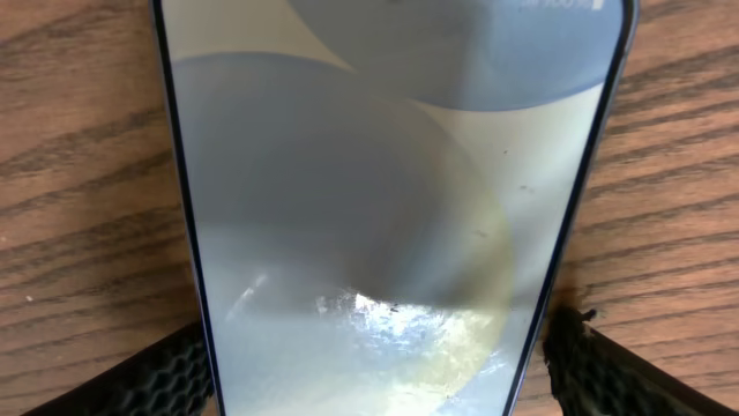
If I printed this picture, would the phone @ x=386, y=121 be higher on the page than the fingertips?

yes

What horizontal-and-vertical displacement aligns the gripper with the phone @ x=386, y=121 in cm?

right: 0.4, up: 5.6

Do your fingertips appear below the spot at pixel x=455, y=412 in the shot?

no

